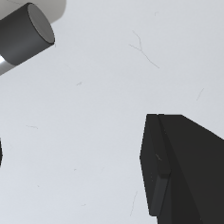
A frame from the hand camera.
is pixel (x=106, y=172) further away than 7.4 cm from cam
Yes.
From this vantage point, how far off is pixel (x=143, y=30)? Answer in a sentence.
In camera coordinates, pixel (x=143, y=30) has a depth of 12.5 cm.
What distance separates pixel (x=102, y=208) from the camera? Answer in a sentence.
In camera coordinates, pixel (x=102, y=208) has a depth of 18.1 cm.
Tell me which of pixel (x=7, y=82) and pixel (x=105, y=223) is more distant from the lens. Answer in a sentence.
Between pixel (x=7, y=82) and pixel (x=105, y=223), the greater distance from the camera belongs to pixel (x=105, y=223).
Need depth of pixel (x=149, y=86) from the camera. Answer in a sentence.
The depth of pixel (x=149, y=86) is 13.9 cm.
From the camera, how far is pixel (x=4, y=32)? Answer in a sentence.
From the lens, pixel (x=4, y=32) is about 10.8 cm away.
